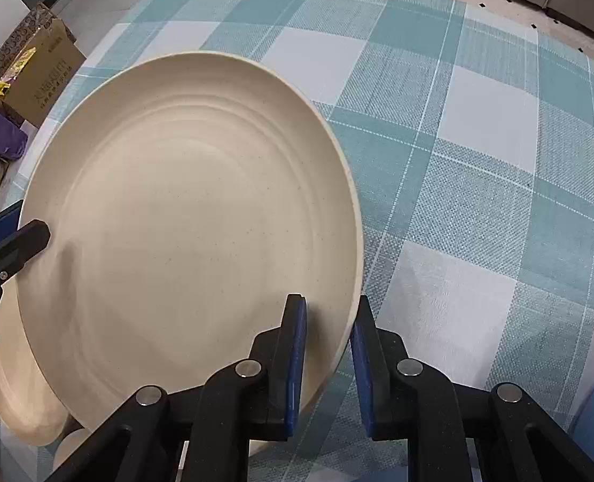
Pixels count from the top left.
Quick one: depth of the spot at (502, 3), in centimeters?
Approximately 73.9 centimeters
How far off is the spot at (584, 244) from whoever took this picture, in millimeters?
Approximately 159 millimeters
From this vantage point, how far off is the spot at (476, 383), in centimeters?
Approximately 15.7 centimeters
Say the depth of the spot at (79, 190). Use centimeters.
Approximately 16.7 centimeters
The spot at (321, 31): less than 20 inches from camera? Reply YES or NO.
YES
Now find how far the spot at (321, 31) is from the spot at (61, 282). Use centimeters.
Approximately 27.3 centimeters
